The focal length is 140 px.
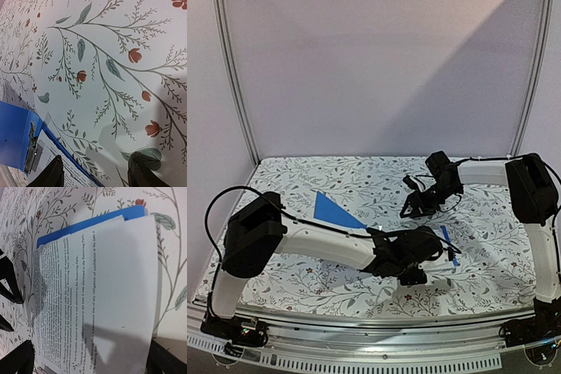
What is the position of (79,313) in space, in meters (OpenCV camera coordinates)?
(-0.014, 0.033, 0.134)

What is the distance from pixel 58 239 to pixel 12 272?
0.299 feet

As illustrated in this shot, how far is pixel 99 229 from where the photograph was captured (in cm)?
11.9

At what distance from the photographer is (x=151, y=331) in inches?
3.66

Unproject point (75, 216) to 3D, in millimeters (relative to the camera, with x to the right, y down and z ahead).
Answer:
(-21, -74, 145)

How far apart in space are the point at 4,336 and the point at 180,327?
402 mm

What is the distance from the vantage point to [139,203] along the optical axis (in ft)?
0.329

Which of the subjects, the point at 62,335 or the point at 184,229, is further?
the point at 62,335

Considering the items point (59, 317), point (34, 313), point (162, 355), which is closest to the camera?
point (162, 355)

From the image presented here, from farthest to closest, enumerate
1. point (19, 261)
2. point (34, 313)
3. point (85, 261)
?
point (19, 261) > point (34, 313) > point (85, 261)

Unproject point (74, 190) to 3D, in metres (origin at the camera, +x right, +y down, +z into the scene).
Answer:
(-0.023, -0.115, 0.147)

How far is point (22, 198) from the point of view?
248 millimetres

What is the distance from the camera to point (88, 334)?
127 millimetres

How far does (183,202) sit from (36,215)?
211 mm

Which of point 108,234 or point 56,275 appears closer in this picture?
point 108,234

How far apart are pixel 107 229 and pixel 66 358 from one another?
0.149 m

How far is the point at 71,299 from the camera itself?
0.463ft

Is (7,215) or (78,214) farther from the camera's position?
(7,215)

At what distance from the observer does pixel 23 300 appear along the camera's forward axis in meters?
0.216

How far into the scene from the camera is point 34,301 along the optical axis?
192 millimetres

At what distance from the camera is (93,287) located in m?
0.123

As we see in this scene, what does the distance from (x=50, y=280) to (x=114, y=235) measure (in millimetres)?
97

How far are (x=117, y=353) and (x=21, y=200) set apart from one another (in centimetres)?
34.3
